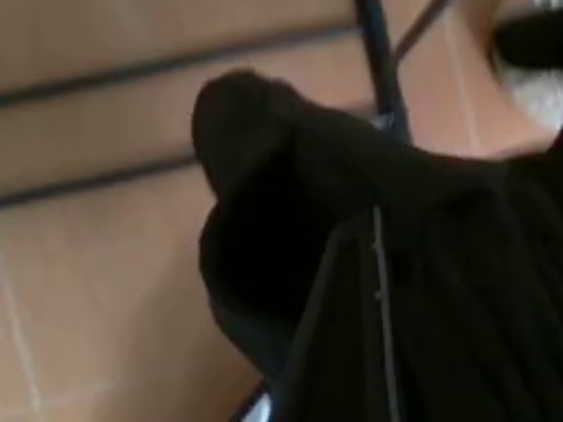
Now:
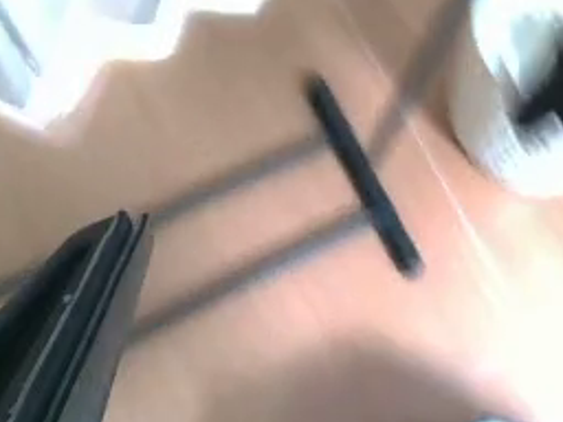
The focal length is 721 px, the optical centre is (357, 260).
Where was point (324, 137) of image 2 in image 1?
[357, 23]
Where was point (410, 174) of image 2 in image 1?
[432, 80]
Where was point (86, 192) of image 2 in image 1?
[102, 20]
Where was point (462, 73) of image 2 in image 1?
out of view
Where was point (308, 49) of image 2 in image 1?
out of view
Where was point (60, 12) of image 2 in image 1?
out of view
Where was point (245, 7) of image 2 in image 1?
out of view
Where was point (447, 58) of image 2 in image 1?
out of view
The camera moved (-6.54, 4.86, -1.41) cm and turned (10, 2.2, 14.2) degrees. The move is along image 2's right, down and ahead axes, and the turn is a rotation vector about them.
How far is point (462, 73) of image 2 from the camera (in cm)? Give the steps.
Same point in image 1: out of view, so can't triangulate
Depth: about 121.8 cm
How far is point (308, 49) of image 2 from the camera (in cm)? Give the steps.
Same point in image 1: out of view, so can't triangulate
Depth: about 136.0 cm
